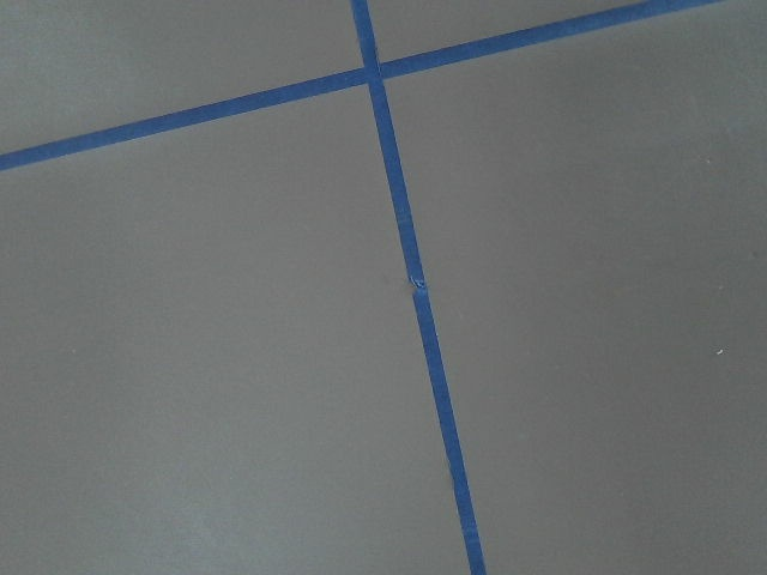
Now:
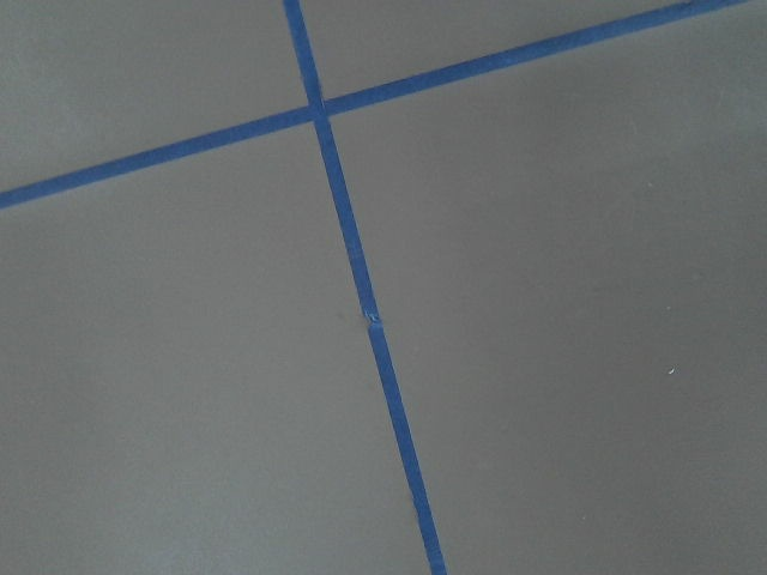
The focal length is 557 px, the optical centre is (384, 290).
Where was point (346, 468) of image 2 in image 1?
[384, 434]
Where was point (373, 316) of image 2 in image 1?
[418, 282]
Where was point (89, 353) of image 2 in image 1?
[133, 308]
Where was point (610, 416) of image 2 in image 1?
[652, 392]
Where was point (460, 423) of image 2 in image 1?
[501, 393]
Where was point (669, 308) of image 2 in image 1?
[717, 287]
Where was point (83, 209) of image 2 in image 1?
[133, 162]
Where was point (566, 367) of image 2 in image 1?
[610, 341]
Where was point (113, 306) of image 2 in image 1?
[159, 261]
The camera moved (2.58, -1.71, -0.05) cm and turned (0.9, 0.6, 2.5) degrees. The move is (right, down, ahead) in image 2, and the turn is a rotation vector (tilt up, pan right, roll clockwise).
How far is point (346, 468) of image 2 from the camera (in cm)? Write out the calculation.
Match in image 1: (384, 434)
Lens distortion: small
Without the rotation = (384, 434) rotated by (-0.9, -0.6, -2.5) degrees = (385, 443)
Shift in x = 385 − 346 = 39 px
Pixels from centre = 385 − 384 = 1 px
Depth = (focal length × move right − pixels from centre × move ahead) ÷ shift = (557 × 2.58 − 1 × (-0.05)) ÷ 39 = (1437.06 − (-0.05)) ÷ 39 = 1437.11 ÷ 39 = 36.8 cm
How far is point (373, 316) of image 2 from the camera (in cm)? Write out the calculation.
Match in image 1: (418, 282)
Lens distortion: small
Without the rotation = (418, 282) rotated by (-0.9, -0.6, -2.5) degrees = (412, 289)
Shift in x = 412 − 373 = 39 px
Pixels from centre = 412 − 384 = 28 px
Depth = (focal length × move right − pixels from centre × move ahead) ÷ shift = (557 × 2.58 − 28 × (-0.05)) ÷ 39 = (1437.06 − (-1.4)) ÷ 39 = 1438.46 ÷ 39 = 36.9 cm
